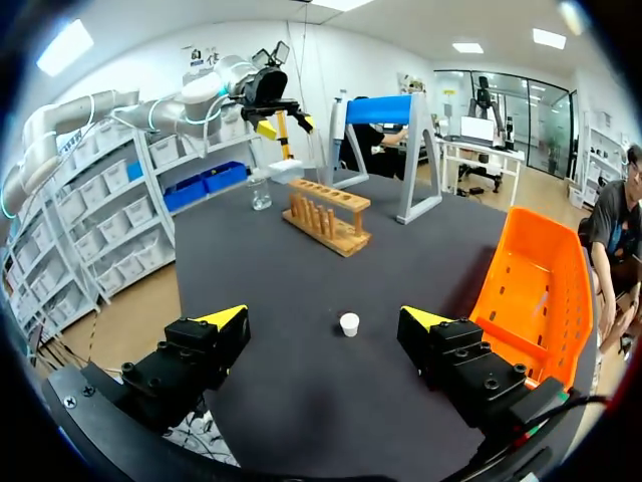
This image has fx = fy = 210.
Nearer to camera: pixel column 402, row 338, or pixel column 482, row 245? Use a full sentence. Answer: Of pixel column 482, row 245 and pixel column 402, row 338, the one nearer the lens is pixel column 402, row 338.
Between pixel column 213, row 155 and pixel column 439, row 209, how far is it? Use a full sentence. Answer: The Euclidean distance from pixel column 439, row 209 to pixel column 213, row 155 measures 246.7 cm.
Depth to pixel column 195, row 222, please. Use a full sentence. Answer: Relative to the camera, pixel column 195, row 222 sits at a depth of 62.4 cm.
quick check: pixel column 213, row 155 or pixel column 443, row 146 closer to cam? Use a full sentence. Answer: Of pixel column 443, row 146 and pixel column 213, row 155, the one nearer the lens is pixel column 443, row 146.
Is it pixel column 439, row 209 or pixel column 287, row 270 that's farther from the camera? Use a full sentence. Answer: Of pixel column 439, row 209 and pixel column 287, row 270, the camera is farther from pixel column 439, row 209.
